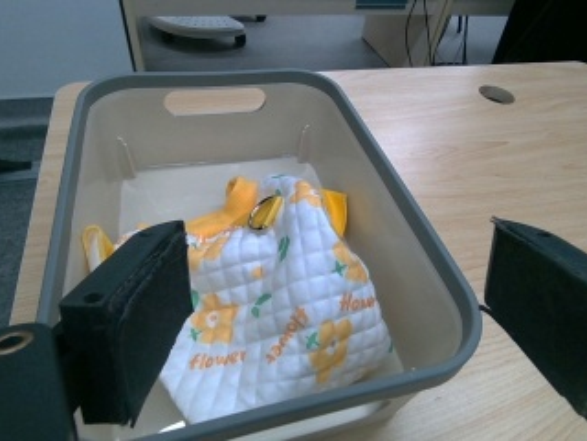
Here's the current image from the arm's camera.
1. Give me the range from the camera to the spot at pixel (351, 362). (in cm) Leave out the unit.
20.8
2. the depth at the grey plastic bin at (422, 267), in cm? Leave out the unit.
22.5
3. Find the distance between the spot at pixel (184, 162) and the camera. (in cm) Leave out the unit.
36.3
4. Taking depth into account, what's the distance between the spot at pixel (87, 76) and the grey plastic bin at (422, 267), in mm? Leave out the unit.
1441
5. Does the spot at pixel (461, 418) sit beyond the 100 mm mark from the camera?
yes
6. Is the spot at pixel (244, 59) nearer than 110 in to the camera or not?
yes
